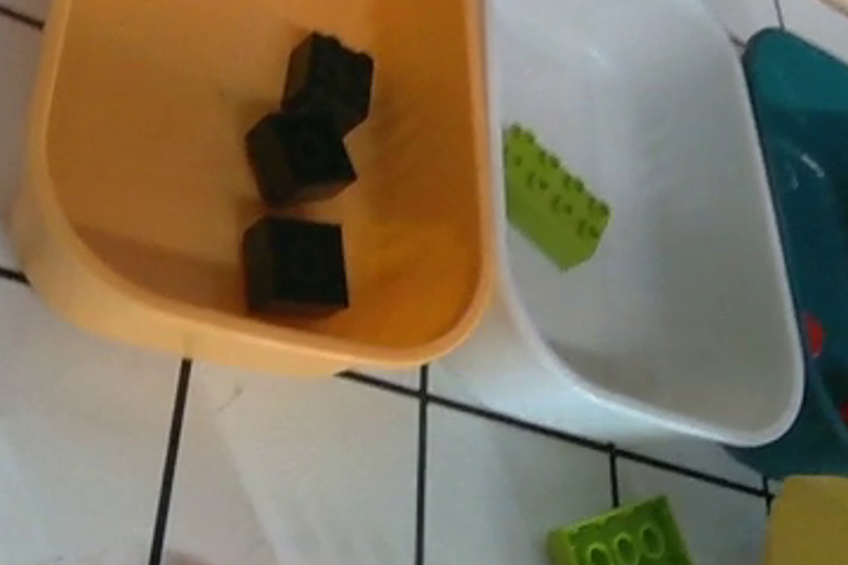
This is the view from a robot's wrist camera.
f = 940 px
Suppose the green brick at [627, 552] gets bumped rightward in the photo. Does that move it toward the centre?
no
Seen from the wrist camera, if a straight sideways move brings the gripper against the green brick at [627, 552], which side of the green brick at [627, 552], left or right, gets touched?
left
